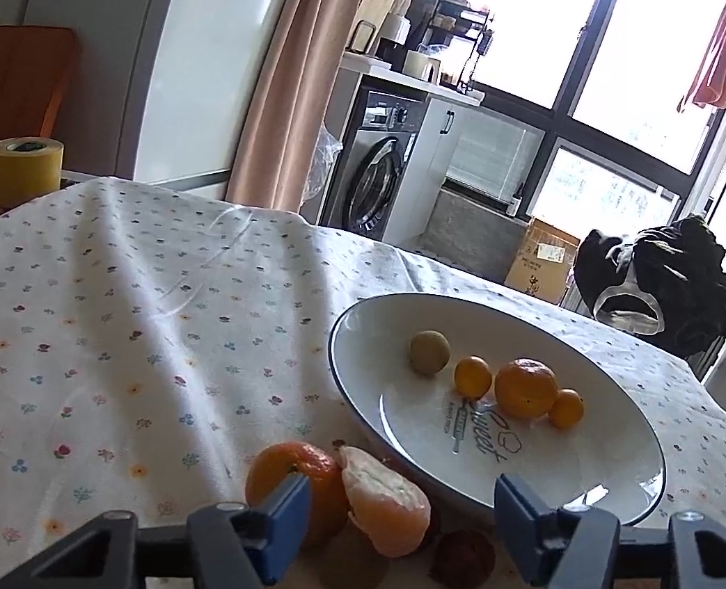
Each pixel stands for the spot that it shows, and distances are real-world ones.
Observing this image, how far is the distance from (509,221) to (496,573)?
267.1 centimetres

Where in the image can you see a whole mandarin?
(320, 480)

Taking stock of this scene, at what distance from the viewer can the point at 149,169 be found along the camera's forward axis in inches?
37.64

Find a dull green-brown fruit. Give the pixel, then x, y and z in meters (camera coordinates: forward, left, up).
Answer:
(353, 566), at (0.178, 0.005, -0.103)

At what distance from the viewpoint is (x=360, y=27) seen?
63.09 inches

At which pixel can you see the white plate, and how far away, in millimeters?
[633, 446], 277 millimeters

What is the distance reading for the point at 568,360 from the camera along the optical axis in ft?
1.135

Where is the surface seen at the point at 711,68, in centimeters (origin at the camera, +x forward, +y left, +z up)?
(161.2, -137.4, 98.3)

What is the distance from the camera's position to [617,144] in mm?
2460

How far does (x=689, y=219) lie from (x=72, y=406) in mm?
1356

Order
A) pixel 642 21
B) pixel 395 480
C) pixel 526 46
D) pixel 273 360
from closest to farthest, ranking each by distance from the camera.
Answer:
pixel 395 480
pixel 273 360
pixel 642 21
pixel 526 46

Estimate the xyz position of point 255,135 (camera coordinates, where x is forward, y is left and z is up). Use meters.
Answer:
(1.201, 0.261, 0.388)

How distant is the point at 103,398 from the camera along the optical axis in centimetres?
23.0

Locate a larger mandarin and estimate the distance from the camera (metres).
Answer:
(525, 387), 0.300 metres

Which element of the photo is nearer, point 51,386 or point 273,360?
point 51,386

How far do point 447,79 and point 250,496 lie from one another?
2639 mm

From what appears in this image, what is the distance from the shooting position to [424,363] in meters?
0.322

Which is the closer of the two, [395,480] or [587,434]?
[395,480]

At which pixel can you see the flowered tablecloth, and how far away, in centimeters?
(62, 342), 25.7 centimeters

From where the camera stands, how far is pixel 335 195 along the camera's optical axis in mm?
1738

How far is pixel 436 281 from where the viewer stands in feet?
1.639

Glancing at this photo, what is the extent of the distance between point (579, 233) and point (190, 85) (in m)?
2.329
